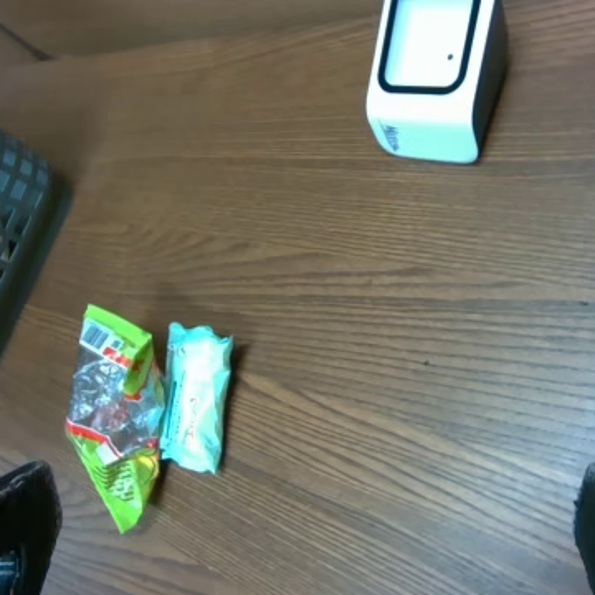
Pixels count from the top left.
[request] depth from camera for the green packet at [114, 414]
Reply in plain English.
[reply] The green packet at [114, 414] lies at roughly 18.2 inches from the camera.
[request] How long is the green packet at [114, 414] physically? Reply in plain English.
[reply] Based on the photo, the length of the green packet at [114, 414] is estimated at 6.7 inches.
